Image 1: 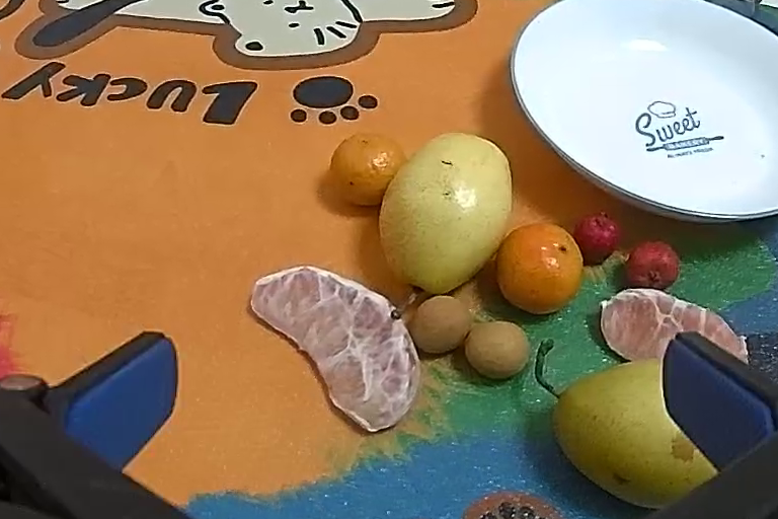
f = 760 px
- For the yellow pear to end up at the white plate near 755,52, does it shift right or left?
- Right
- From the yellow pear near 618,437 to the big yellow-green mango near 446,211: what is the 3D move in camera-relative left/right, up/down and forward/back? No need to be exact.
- Left 6cm, then up 8cm, then forward 7cm
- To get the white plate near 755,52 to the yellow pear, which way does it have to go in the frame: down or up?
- Down
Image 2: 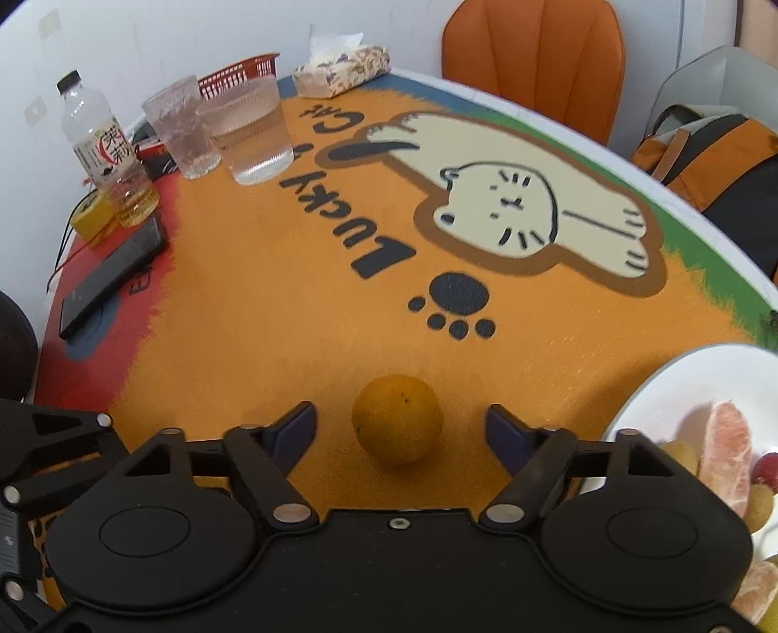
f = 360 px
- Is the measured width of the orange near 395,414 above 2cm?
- Yes
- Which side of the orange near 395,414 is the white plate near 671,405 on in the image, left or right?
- Right
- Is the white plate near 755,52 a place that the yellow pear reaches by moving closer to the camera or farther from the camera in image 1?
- Farther
